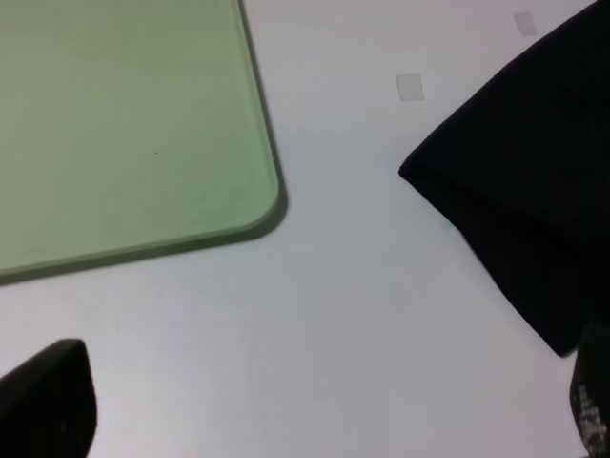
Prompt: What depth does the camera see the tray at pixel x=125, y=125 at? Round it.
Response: 47cm

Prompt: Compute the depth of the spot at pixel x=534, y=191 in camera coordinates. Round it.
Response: 41cm

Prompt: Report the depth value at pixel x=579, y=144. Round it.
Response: 42cm

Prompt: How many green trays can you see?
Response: There is one green tray.

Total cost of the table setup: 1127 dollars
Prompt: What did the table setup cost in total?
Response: The table setup cost 1127 dollars in total.

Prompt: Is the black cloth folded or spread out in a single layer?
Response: The black cloth looks folded over itself.

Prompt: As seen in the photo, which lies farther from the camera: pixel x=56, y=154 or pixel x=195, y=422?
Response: Pixel x=56, y=154

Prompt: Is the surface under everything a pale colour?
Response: Yes, the surface is a pale whitish colour.

